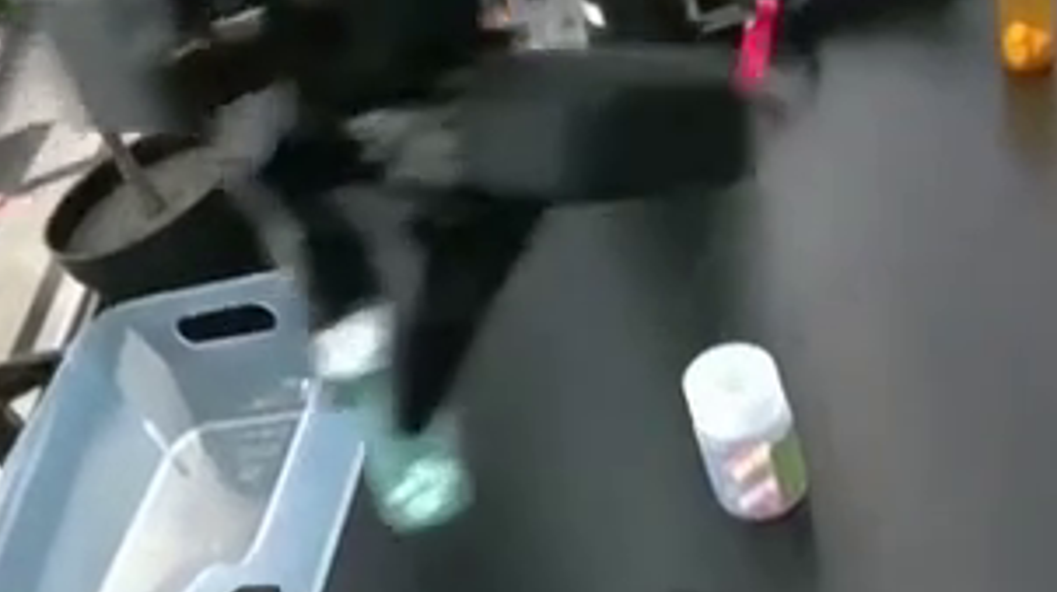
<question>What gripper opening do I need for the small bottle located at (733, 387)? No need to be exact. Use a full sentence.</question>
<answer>The physical width of the small bottle located at (733, 387) comes out to 32mm.</answer>
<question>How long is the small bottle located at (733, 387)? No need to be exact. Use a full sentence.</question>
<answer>Tip to tip, the small bottle located at (733, 387) measures about 66mm.</answer>
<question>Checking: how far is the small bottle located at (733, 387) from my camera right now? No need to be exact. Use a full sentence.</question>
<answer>The depth of the small bottle located at (733, 387) is 395mm.</answer>
